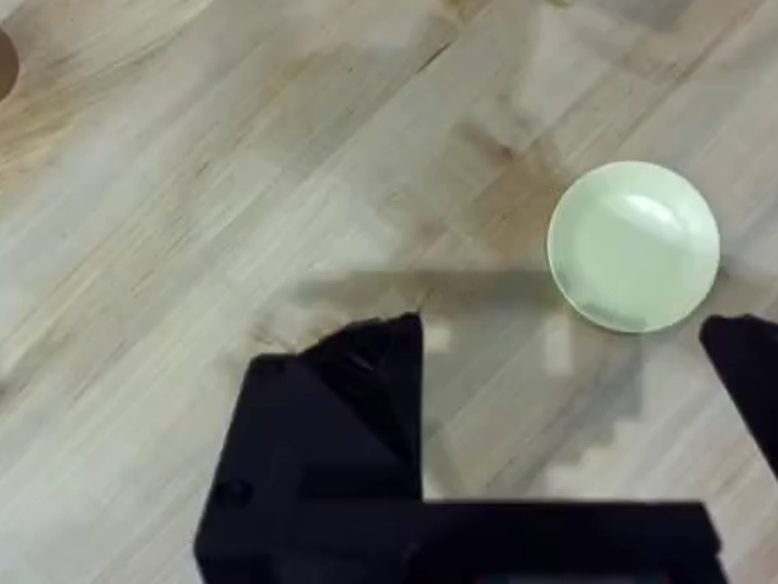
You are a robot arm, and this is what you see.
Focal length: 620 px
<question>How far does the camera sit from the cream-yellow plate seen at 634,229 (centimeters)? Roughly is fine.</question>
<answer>Close to 42 cm.</answer>
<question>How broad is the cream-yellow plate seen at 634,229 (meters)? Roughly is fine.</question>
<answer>That'd be about 0.11 m.</answer>
